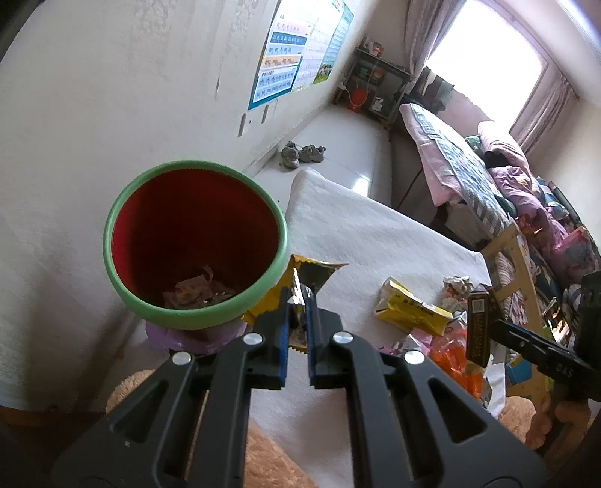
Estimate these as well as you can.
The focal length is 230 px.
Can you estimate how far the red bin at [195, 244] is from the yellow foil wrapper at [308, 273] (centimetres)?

34.4 cm

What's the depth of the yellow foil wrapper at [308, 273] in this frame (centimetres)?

12.2 cm

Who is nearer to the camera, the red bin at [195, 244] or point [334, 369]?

Point [334, 369]

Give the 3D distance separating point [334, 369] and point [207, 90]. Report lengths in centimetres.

56.2 cm

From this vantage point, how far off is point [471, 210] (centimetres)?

61.4 cm

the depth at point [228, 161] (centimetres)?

74.6 cm

